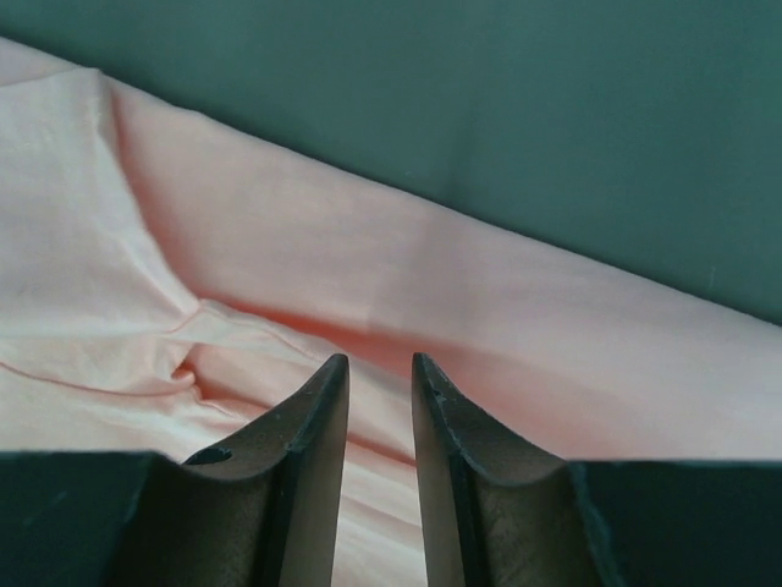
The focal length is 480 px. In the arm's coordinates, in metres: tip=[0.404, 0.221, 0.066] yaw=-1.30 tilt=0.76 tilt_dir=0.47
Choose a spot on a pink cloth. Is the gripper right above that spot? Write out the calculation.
Pink cloth: pixel (188, 263)
Where the gripper would land: (400, 334)
Error right in the image ≈ -0.085 m
Error up in the image ≈ 0.028 m
Image right, in the arm's axes = (cos(yaw), sin(yaw)) = (cos(-1.30), sin(-1.30)) = (0.267, -0.964)
Image up, in the arm's axes = (-sin(yaw), cos(yaw)) = (0.964, 0.267)
Move = error right × image right + error up × image up = -0.085 × (0.267, -0.964) + 0.028 × (0.964, 0.267) = (0.004, 0.089) m
New position = tip + move = (0.404, 0.221) + (0.004, 0.089) = (0.408, 0.310) m
Length of the move = √(0.004² + 0.089²) = 0.089 m
Lined up (within 0.02 m)? 0.089 ≥ 0.02, so no
